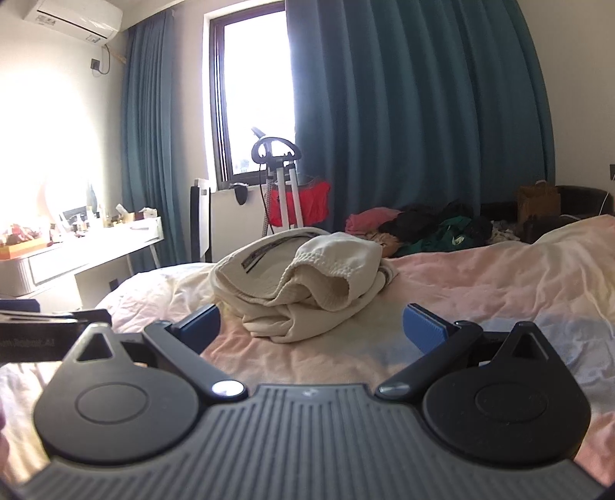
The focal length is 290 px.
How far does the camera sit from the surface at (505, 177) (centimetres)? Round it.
about 144 centimetres

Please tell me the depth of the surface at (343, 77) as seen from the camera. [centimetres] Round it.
about 157 centimetres

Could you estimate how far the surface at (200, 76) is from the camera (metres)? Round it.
about 1.86 metres

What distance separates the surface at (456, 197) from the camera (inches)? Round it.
about 60 inches

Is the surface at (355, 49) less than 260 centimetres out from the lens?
yes

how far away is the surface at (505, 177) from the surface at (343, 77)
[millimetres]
about 1193 millimetres

